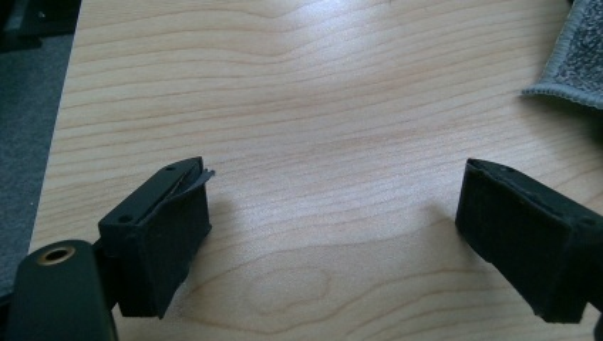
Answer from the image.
In camera coordinates, the spot at pixel column 491, row 40 has a depth of 0.14m.
Comparing the grey cloth located at column 575, row 57 and the spot at pixel column 354, row 289, the smaller distance from the camera belongs to the spot at pixel column 354, row 289.
Comparing the spot at pixel column 404, row 272 and the spot at pixel column 174, row 239, the more distant object is the spot at pixel column 404, row 272.
The spot at pixel column 333, row 193 sits 0.10m from the camera.
The depth of the spot at pixel column 209, row 310 is 0.09m.
Seen from the camera, the spot at pixel column 251, row 301 lies at a depth of 0.09m.
